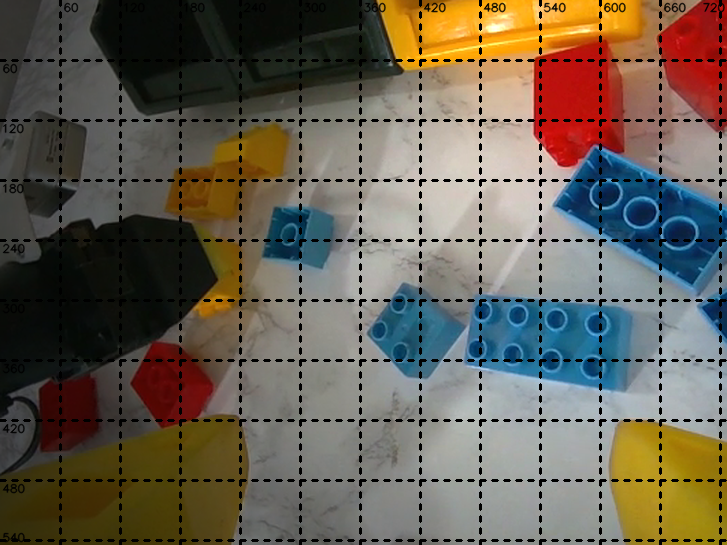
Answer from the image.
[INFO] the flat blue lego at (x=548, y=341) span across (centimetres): 3.0
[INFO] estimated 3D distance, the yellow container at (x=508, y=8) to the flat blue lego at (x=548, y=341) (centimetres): 14.7
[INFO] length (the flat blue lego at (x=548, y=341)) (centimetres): 6.5
